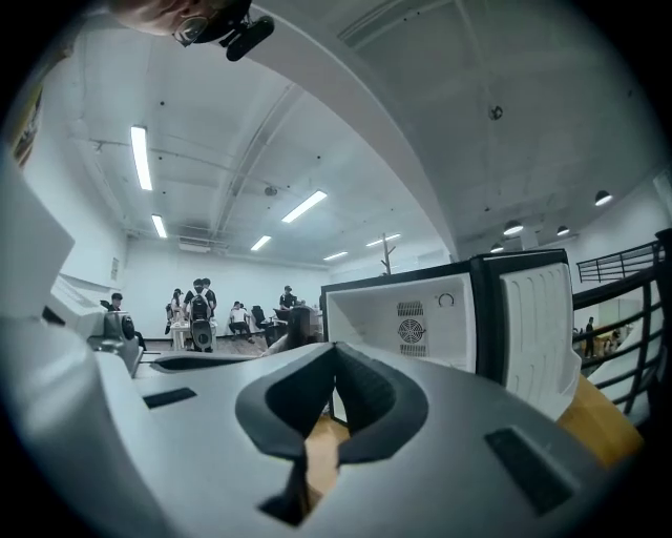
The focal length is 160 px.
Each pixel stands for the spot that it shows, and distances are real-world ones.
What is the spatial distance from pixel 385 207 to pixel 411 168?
3.304 meters

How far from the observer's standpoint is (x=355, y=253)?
5948 millimetres

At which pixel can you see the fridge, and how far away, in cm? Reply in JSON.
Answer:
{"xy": [419, 316], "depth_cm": 46.0}

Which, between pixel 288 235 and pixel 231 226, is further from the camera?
pixel 288 235

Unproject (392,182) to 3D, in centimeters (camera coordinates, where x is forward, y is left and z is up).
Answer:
(318.6, -124.6, 187.4)

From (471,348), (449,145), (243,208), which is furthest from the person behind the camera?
(243,208)

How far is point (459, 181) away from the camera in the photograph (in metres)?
2.640

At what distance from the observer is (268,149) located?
2093 millimetres

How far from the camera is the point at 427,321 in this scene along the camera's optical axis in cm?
43.9

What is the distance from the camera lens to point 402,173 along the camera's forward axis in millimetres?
1180

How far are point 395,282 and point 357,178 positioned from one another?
3311mm

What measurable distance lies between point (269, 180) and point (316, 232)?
2.555m

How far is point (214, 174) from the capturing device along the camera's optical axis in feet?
7.232

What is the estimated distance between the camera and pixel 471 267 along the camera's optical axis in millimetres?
213

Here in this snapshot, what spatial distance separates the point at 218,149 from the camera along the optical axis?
169.1 centimetres

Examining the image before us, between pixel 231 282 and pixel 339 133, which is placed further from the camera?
pixel 231 282

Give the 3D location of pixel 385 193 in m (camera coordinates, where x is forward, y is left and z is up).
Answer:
(3.595, -1.216, 1.778)

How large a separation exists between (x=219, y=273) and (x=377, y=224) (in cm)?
524.4
